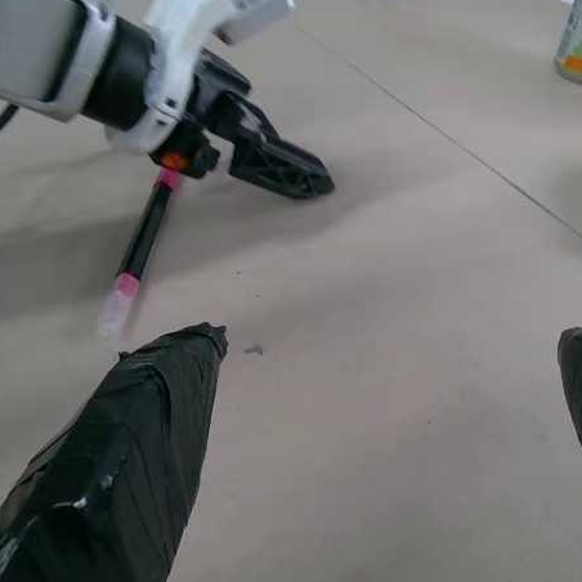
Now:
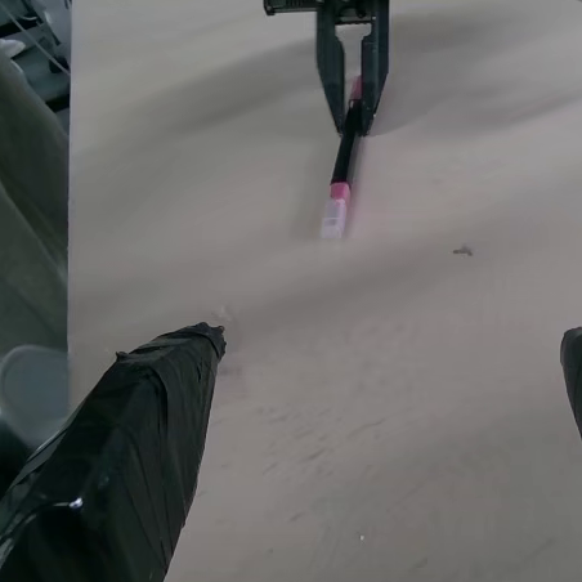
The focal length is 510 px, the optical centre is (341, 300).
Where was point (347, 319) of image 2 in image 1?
hidden
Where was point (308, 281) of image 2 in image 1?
[79, 383]
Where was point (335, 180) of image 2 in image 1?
[123, 271]
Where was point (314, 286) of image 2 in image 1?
[86, 389]
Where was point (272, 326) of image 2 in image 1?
[29, 439]
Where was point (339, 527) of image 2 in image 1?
out of view
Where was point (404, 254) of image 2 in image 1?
hidden
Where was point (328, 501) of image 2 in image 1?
out of view
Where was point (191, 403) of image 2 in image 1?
on the gripper
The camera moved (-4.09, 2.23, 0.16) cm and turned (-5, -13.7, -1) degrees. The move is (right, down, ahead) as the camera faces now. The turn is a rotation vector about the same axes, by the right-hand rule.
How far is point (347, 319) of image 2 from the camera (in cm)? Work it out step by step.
Match in image 1: hidden, so can't triangulate
Estimated depth ≈ 21.0 cm
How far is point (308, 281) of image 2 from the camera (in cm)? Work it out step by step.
Match in image 1: (79, 383)
Lens distortion: small
With the camera's turn undone = (79, 383) rotated by (5, 13.7, 1) degrees = (219, 329)
Shift in x = 219 − 308 = -89 px
Pixels from centre = 219 − 341 = -122 px
Depth = (focal length × move right − pixels from centre × move ahead) / shift = (510 × (-4.09) − (-122) × 0.16) / (-89) = (-2085.9 − (-19.52)) / (-89) = -2066.38 / (-89) = 23.2 cm
